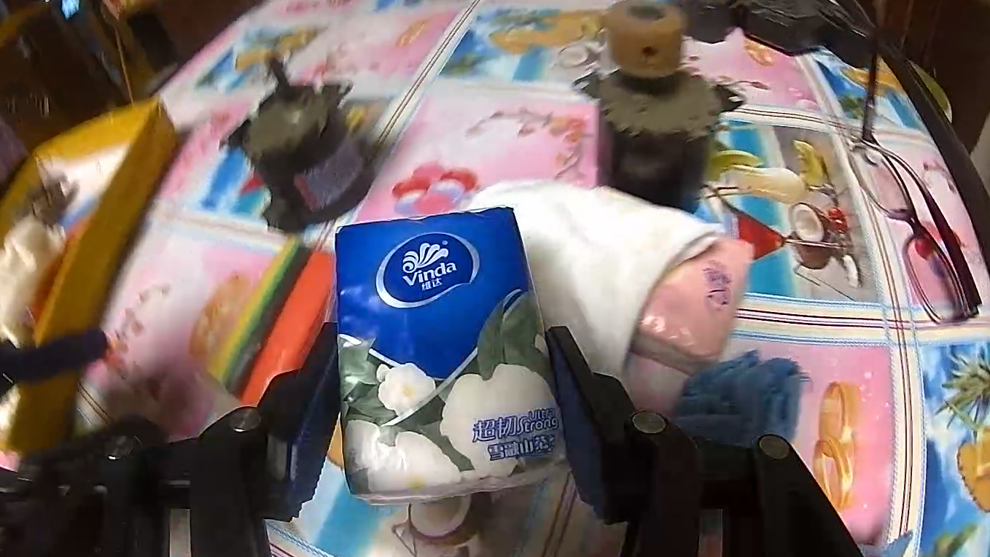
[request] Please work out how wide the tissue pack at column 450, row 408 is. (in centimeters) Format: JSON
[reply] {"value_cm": 5.0}
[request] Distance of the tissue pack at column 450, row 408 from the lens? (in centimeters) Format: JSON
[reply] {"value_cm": 9.4}
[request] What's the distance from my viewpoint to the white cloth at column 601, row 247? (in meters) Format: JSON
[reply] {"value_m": 0.151}
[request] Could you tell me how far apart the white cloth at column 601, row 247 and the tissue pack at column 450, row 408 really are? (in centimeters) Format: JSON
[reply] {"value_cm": 8.5}
